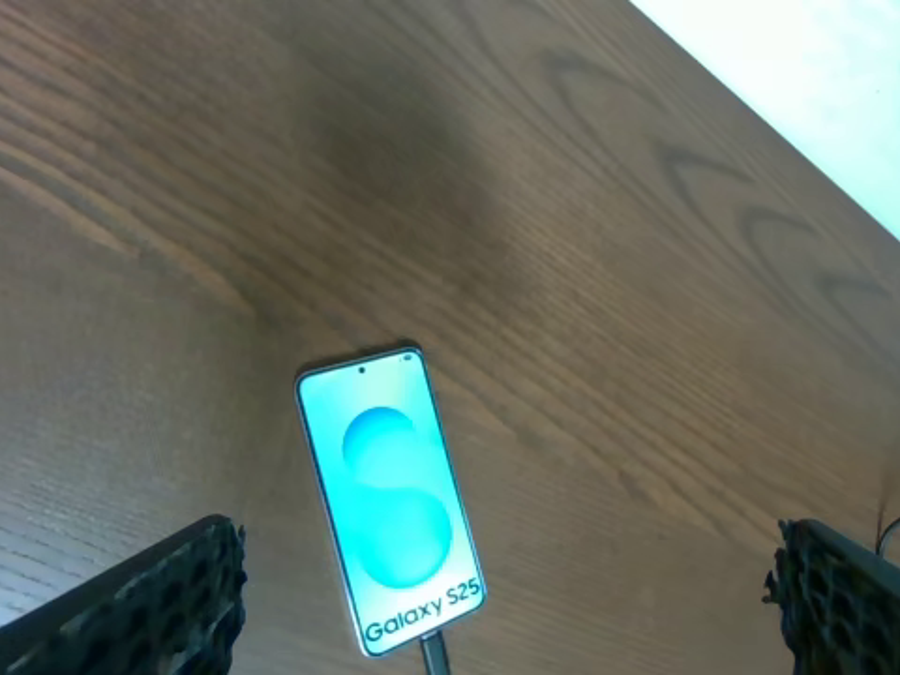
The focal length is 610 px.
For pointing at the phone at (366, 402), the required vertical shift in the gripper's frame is down.
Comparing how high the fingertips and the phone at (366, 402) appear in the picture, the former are lower.
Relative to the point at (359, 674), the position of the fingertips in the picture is higher.
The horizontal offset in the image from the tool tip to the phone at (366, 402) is 7.3 cm left.
